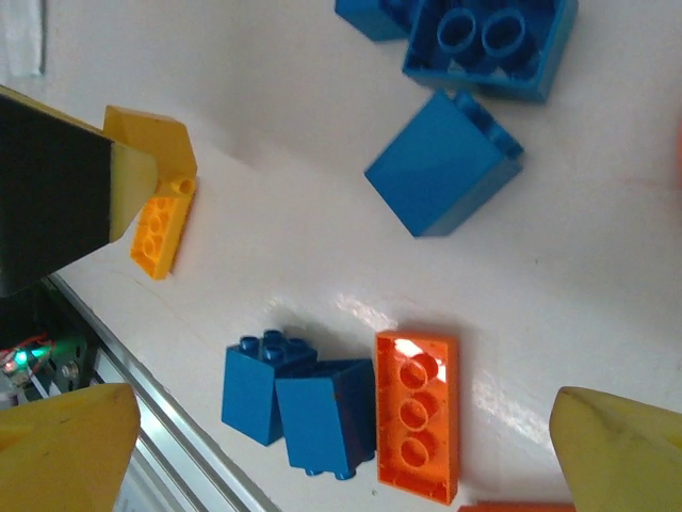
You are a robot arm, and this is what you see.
[INFO] depth of the red-orange three-stud plate @ (418, 416): 6.6in.
[INFO] distance camera to the surface at (163, 143): 7.3in.
[INFO] point-to-point distance the red-orange three-stud plate @ (418, 416)–the surface at (647, 28): 6.1in.
